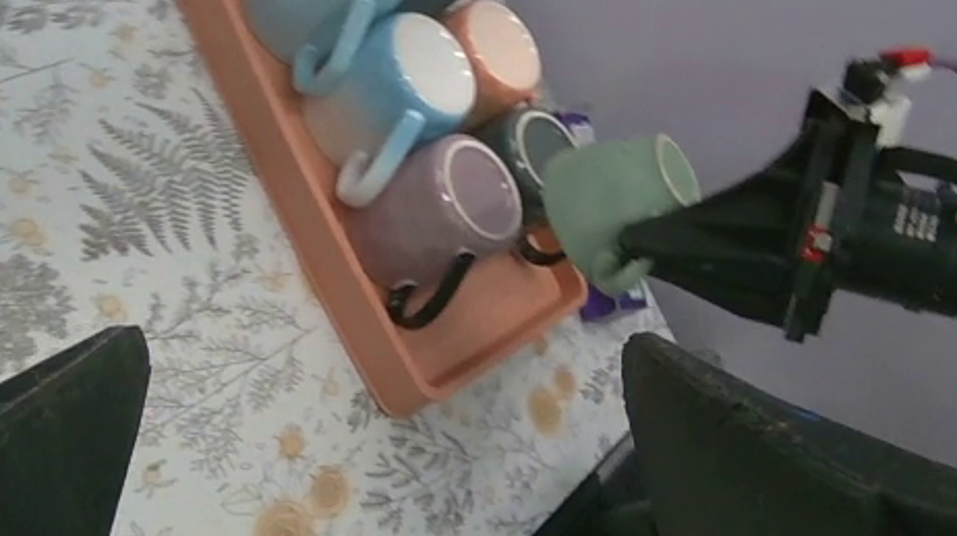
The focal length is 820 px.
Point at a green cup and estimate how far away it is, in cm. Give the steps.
Location: (605, 187)
Edges: (565, 251), (674, 142)
Size in pixels = √((674 - 565)² + (251 - 142)²) = 154 px
Actual size ≈ 8.5 cm
Distance from the camera = focal length · actual size / size in pixels = 820 · 8.5 / 154 = 45.3 cm
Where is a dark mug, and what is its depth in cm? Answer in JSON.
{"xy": [527, 135], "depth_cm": 57.0}
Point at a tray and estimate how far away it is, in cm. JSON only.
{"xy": [510, 301], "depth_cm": 64.0}
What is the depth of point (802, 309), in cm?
38.4
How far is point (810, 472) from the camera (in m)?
0.08
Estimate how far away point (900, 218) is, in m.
0.37
